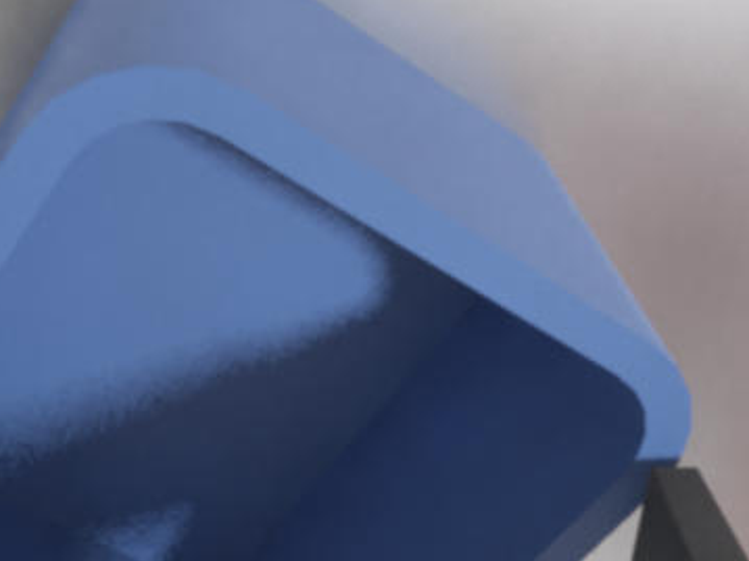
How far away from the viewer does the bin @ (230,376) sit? 184 millimeters
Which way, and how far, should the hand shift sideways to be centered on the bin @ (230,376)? left: 11 millimeters
